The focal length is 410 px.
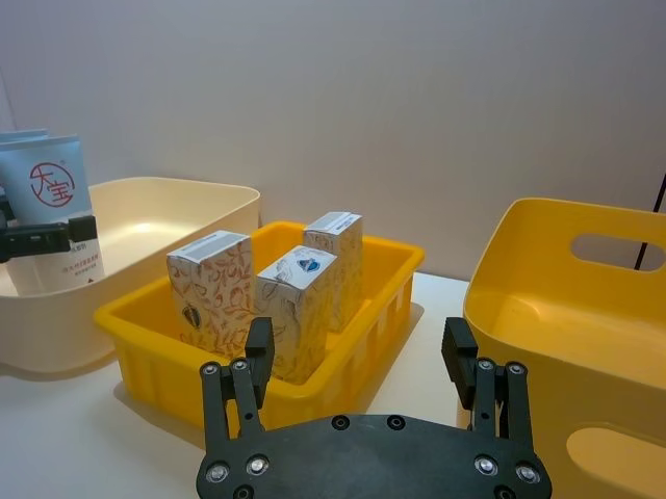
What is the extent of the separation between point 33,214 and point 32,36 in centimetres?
50.0

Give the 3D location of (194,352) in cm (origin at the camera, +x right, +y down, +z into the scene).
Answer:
(-8.5, 6.3, 24.6)

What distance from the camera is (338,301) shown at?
373 mm

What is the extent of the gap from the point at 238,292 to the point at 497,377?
236mm

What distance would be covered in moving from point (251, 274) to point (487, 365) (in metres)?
0.237

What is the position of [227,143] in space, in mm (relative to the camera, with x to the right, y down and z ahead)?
(-150, -147, 570)

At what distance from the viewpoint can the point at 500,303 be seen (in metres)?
0.442

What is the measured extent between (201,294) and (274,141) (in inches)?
11.67

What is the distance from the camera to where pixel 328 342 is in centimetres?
37.2

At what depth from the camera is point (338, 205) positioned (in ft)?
1.766

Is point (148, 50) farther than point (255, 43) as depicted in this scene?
Yes

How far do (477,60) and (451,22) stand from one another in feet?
0.155

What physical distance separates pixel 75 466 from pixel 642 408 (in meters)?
0.314

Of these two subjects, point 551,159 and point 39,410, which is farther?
point 551,159

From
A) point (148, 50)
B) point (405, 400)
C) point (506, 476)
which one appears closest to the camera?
point (506, 476)

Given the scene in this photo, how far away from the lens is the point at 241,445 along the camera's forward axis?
11.5 centimetres

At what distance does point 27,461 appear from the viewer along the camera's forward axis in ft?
0.851

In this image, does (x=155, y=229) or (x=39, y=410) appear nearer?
(x=39, y=410)

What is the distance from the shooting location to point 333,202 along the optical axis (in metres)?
0.540

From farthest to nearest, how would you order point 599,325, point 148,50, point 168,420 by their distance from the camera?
point 148,50 → point 599,325 → point 168,420

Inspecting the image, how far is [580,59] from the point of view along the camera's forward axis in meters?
0.387

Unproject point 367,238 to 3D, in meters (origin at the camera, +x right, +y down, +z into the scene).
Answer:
(0.034, -0.011, 0.430)

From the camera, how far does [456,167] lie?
0.465 meters
